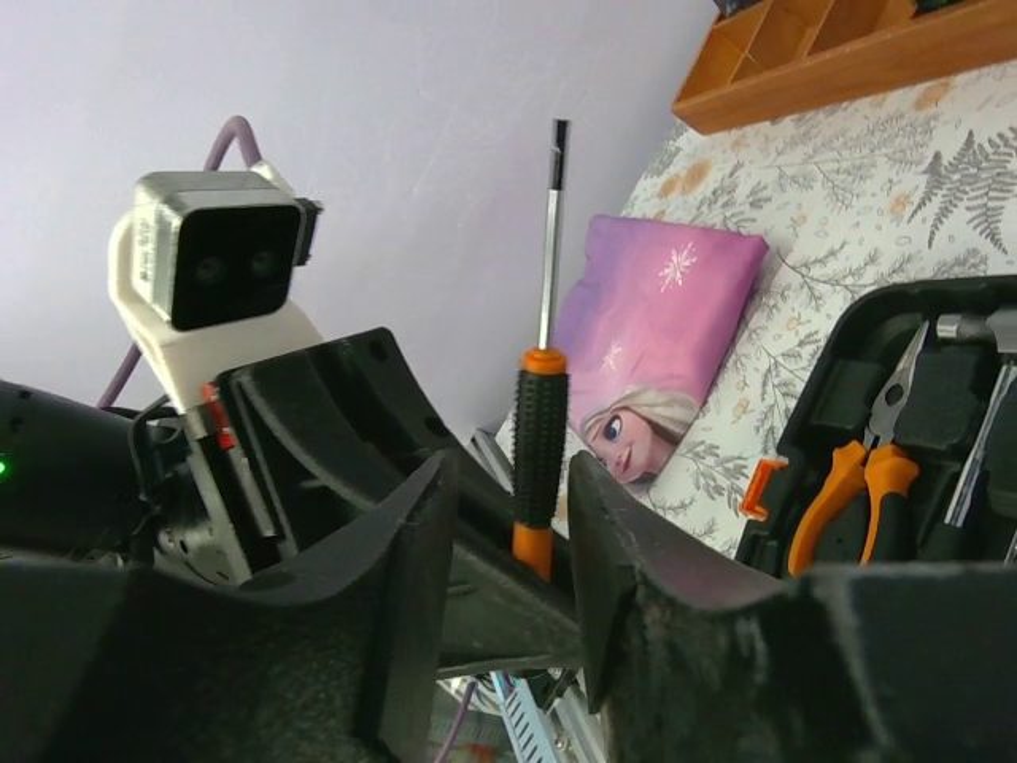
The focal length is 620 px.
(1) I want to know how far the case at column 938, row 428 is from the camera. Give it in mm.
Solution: 287 mm.
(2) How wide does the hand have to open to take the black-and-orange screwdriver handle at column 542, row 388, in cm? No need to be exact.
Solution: It's about 1 cm across.
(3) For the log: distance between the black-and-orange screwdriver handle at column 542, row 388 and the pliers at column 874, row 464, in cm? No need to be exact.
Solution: Somewhere around 24 cm.
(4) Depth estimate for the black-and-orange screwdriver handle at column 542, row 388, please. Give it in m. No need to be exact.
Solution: 0.14 m.
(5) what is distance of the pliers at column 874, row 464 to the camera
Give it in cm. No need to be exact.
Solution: 30 cm or so.
